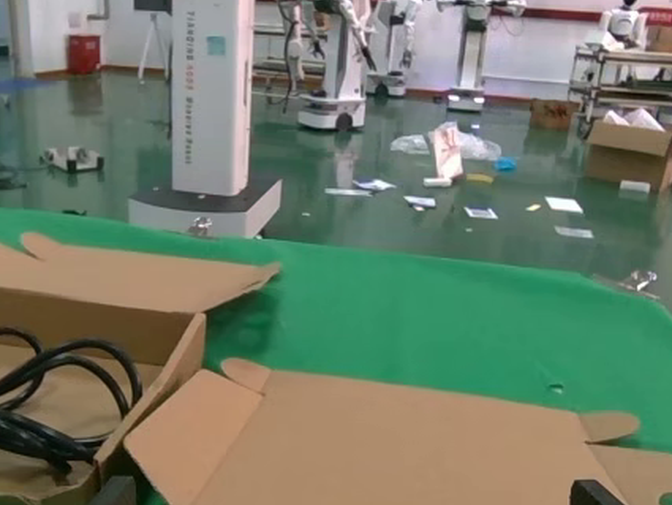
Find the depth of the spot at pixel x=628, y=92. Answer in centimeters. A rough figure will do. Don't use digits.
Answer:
five hundred forty-one centimetres
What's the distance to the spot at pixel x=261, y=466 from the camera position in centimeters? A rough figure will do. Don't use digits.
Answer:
thirty-five centimetres
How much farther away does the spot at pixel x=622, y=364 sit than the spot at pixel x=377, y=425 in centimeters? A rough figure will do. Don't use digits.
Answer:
fourteen centimetres
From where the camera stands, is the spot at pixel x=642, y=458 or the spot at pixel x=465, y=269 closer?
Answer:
the spot at pixel x=642, y=458
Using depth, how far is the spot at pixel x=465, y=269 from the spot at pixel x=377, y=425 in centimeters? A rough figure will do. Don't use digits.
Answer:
thirty-seven centimetres
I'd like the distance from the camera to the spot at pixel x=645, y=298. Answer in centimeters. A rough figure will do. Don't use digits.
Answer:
seventy-three centimetres
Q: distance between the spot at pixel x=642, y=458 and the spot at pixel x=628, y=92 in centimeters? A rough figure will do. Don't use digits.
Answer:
five hundred seventy centimetres
